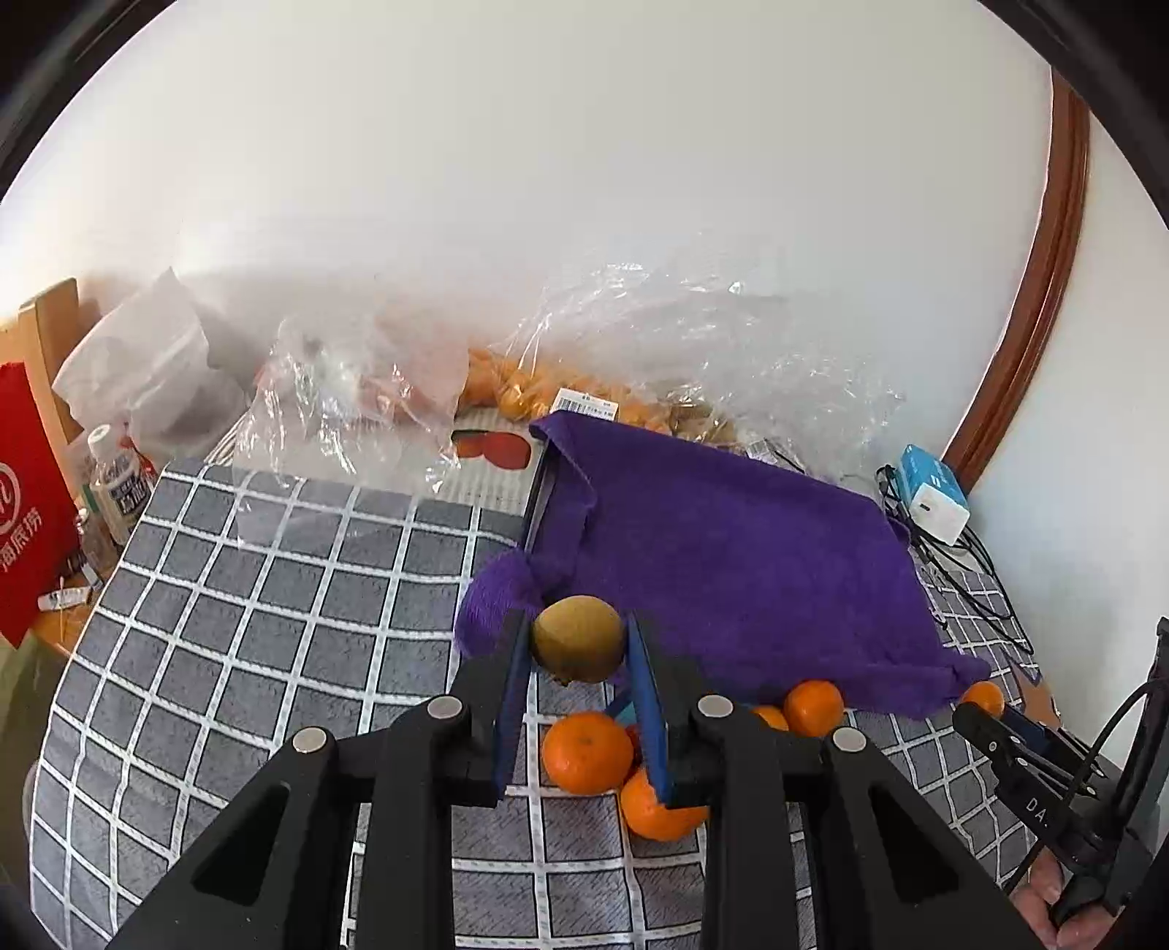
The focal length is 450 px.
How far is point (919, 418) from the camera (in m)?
0.528
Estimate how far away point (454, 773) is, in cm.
6.5
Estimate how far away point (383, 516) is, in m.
0.274
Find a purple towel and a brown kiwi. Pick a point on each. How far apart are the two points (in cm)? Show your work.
Purple towel: at (739, 571), depth ≈ 31.5 cm
Brown kiwi: at (578, 638), depth ≈ 11.1 cm
Offset in the image plane ≈ 12.0 cm
Depth offset = 31.5 - 11.1 = 20.4 cm
Total distance = √(offset in the image plane² + depth offset²) = √(12.0² + 20.4²) = 23.7 cm
